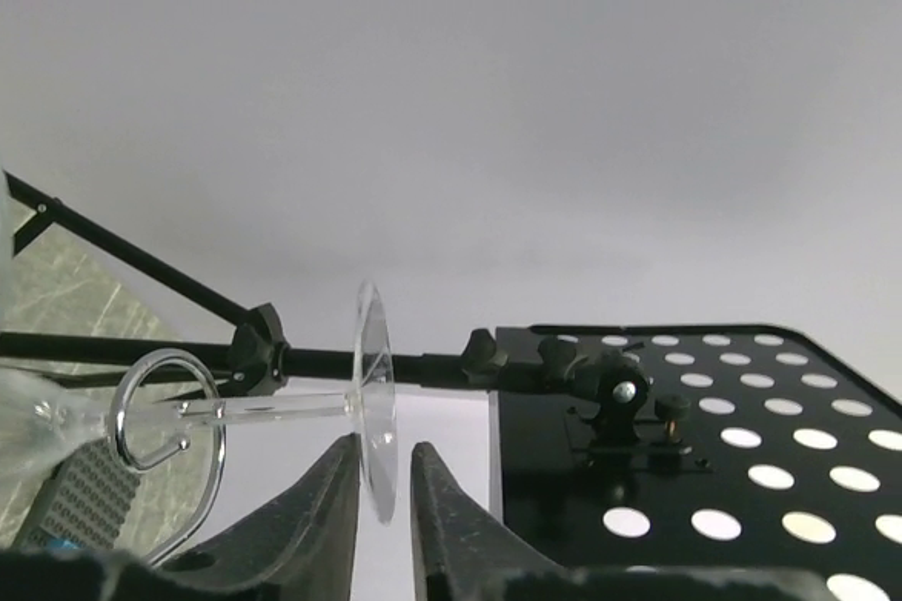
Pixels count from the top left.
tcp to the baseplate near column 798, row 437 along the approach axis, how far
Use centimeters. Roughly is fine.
12 cm
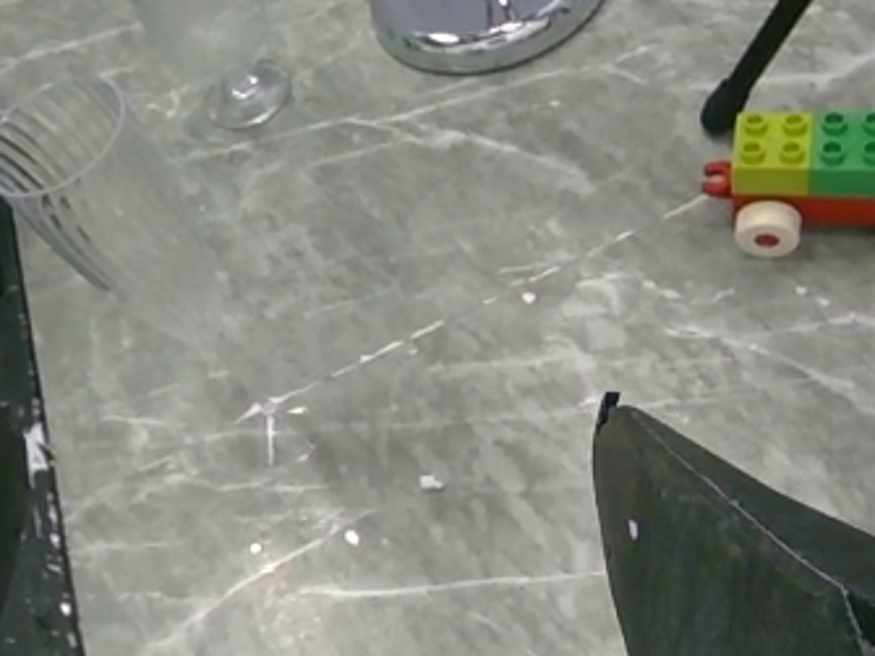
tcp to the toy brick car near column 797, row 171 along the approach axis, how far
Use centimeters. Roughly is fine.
24 cm
